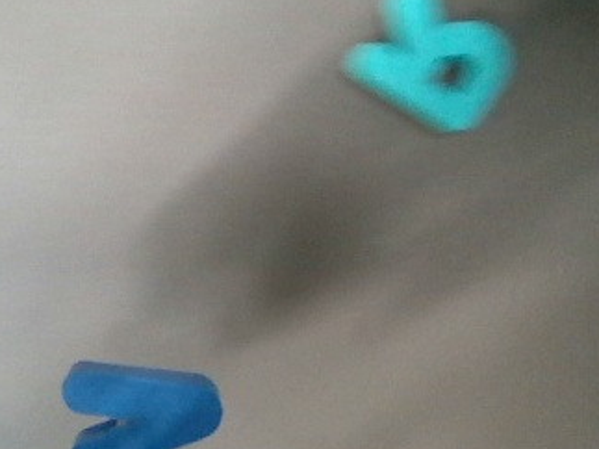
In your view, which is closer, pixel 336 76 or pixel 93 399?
pixel 93 399

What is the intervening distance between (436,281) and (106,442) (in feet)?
0.355

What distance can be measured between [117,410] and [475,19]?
130mm

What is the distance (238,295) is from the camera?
0.675ft

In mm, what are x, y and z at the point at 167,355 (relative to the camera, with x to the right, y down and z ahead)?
(-39, 39, 209)

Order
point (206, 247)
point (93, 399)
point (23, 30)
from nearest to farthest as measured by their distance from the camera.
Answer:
point (93, 399), point (23, 30), point (206, 247)

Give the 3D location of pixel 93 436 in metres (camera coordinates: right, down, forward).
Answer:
(-0.041, 0.042, 0.137)

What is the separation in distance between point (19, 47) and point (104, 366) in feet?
0.299

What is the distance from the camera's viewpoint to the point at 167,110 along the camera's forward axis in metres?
0.189

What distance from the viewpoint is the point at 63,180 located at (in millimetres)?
192

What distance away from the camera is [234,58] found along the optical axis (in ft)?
0.614

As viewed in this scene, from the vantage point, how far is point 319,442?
0.727 ft

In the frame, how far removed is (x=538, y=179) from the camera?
20.3 centimetres

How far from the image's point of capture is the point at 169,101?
0.619ft

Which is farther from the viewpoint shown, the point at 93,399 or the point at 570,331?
the point at 570,331

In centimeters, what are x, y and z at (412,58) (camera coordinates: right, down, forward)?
(2.7, -4.1, 18.4)

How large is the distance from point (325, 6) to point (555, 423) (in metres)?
0.140

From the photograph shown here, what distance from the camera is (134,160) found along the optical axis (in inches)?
7.56

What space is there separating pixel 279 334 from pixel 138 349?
0.042 metres

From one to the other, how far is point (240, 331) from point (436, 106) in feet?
0.270

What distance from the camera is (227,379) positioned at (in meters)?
0.213

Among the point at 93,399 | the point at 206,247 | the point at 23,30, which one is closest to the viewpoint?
the point at 93,399
